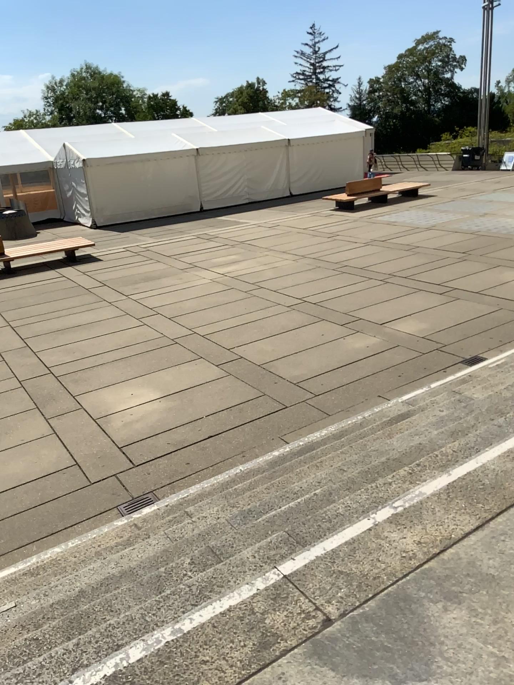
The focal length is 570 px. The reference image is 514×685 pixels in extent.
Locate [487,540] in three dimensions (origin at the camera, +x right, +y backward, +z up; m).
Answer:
(0.88, -2.15, -0.78)

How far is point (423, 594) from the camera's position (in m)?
1.94

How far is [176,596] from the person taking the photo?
2.25 m

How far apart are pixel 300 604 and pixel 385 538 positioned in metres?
0.48

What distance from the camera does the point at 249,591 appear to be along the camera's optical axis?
6.63ft

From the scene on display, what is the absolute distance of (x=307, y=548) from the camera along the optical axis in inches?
89.4

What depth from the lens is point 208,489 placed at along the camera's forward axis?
13.8 ft

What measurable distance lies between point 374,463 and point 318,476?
36cm

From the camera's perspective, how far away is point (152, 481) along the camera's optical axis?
192 inches

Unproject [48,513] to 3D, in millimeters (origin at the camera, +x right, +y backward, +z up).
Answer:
(-1639, -4473, -1412)

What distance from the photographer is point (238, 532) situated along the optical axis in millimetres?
2773

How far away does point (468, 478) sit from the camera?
8.38 feet

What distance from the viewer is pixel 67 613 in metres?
2.44

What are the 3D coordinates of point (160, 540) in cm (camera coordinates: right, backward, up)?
(-52, -312, -113)

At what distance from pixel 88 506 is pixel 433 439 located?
2789 mm
